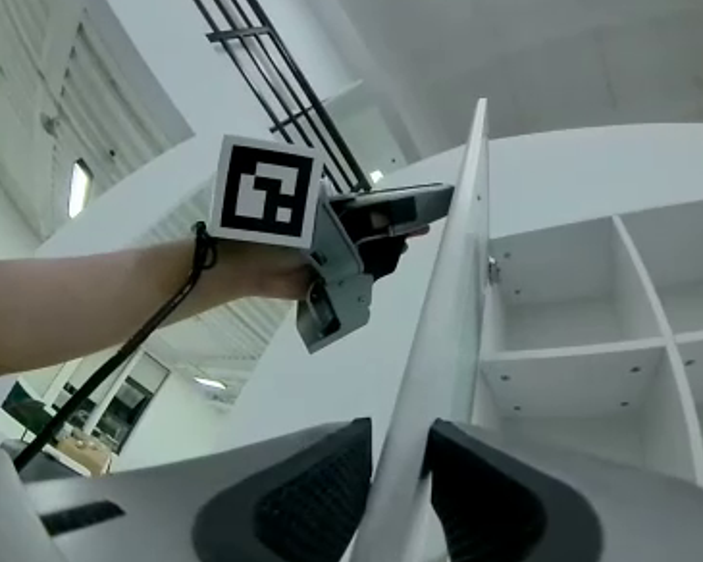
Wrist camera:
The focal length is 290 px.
Operator: What is the distance between point <461, 91> and point <409, 478>, measured point to point, in m? Round it. Return JSON.
Robot: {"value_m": 4.8}
Operator: Compute the depth of point <314, 249> in camera coordinates. Report lengths in m. Round it. Return JSON.
Robot: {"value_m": 0.2}
Operator: How far are point <314, 249> and point <513, 253> from each other, in m? Round it. Return JSON.
Robot: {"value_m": 0.6}
Operator: camera to point <621, 64> distance pls
Report lengths in m. Round it. Return JSON.
Robot: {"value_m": 2.4}
Operator: So how far away from us is point <513, 253> in this picture, in m? Round it. Return JSON.
Robot: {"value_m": 0.6}
Operator: how far apart point <305, 37> and point <459, 43>
Report lengths in m. Round it. Return JSON.
Robot: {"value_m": 2.1}
